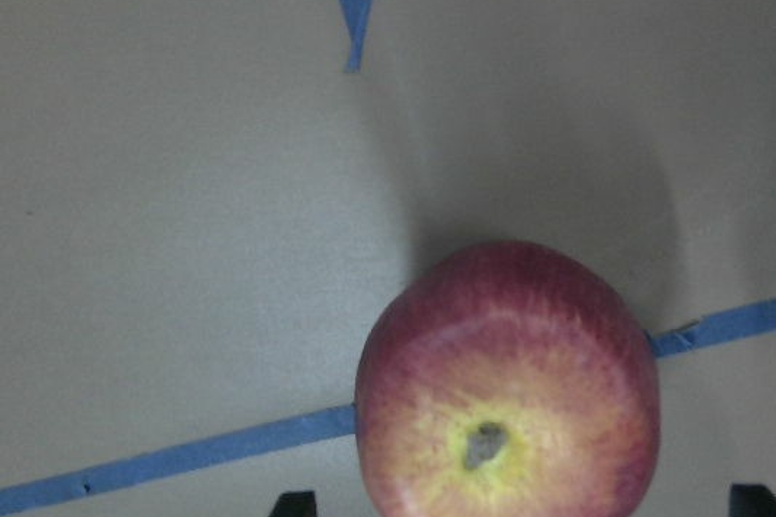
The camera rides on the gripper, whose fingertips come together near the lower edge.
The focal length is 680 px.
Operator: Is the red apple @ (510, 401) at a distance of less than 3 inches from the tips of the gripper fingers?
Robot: yes
